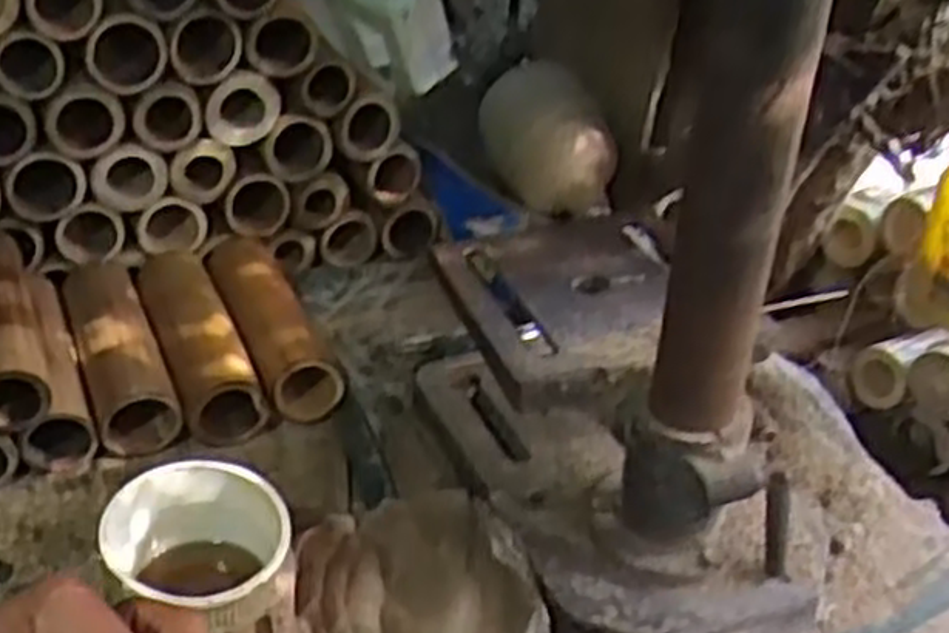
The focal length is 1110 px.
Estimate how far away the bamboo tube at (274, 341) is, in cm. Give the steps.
Edges: (231, 237), (322, 419)
Actual size ≈ 15.2 cm
Size in the image = √((322 - 231)² + (419 - 237)²) = 203 px
Distance = focal length · actual size / size in the image = 1110 · 15.2 / 203 = 83.1 cm
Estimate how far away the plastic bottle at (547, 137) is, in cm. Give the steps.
Edges: (544, 60), (544, 214)
Actual size ≈ 12.9 cm
Size in the image = 214 - 60 = 154 px
Distance = focal length · actual size / size in the image = 1110 · 12.9 / 154 = 93.0 cm
